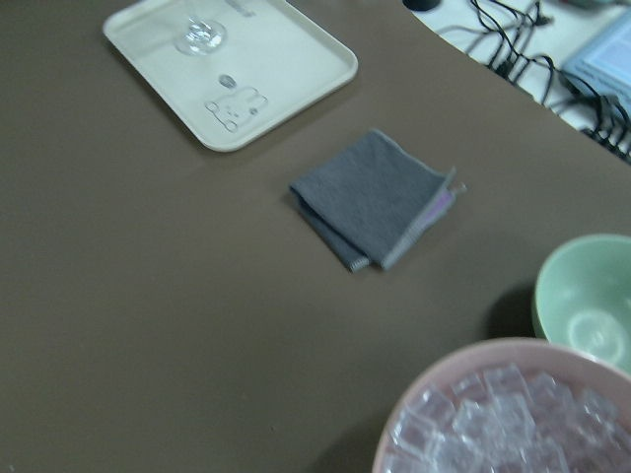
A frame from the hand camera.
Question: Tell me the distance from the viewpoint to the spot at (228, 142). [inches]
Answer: 19.5

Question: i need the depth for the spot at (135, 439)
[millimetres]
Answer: 364

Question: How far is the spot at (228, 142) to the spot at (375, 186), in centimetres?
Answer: 16.7

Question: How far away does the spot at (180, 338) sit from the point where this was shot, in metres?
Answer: 0.402

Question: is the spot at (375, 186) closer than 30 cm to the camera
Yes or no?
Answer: No.

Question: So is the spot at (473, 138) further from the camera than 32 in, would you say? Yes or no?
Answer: No.

